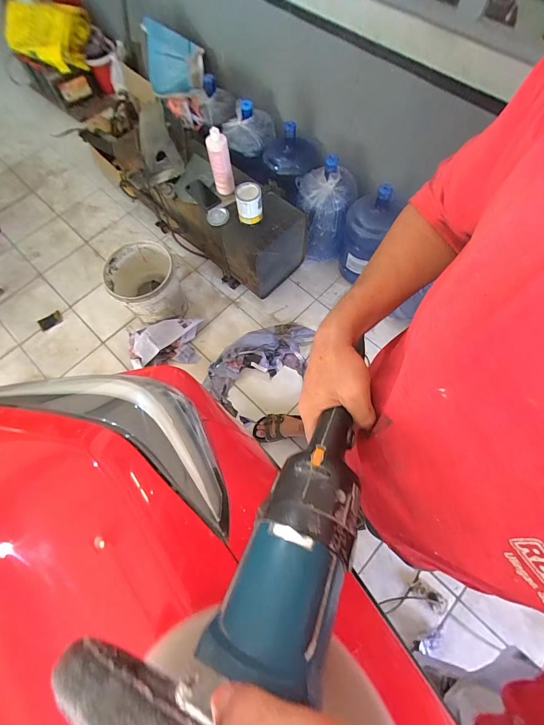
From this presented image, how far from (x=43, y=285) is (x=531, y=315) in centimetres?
205.6

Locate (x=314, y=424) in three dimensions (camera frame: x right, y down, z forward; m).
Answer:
(0.046, 0.067, 0.354)

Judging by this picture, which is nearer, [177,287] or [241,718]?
[241,718]

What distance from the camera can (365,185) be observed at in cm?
139.3

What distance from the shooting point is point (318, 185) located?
1.409 meters

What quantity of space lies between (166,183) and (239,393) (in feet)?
3.198

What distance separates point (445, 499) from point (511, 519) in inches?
2.23

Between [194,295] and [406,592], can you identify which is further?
[194,295]

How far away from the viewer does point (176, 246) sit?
1.730 metres

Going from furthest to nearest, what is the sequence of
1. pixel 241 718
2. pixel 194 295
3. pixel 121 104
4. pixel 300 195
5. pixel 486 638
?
pixel 121 104, pixel 194 295, pixel 300 195, pixel 486 638, pixel 241 718

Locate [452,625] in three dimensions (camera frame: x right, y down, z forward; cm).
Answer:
(60.9, 89.1, 110.5)

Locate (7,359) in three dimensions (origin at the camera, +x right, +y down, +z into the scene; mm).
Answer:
(-1263, -15, 1561)

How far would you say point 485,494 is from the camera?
0.786 ft

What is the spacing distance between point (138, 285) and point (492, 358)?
163.5 centimetres

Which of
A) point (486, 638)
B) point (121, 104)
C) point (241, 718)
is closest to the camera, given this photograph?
point (241, 718)

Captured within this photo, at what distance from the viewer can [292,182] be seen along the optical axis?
58.88 inches

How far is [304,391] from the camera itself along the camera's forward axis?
14.68 inches

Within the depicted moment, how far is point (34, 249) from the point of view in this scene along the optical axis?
1.767 meters

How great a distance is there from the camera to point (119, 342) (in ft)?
5.179

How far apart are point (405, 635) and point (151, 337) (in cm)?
148.4

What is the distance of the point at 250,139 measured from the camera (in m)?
1.562

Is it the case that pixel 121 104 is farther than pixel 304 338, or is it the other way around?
pixel 121 104

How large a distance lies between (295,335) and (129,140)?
120.8 centimetres
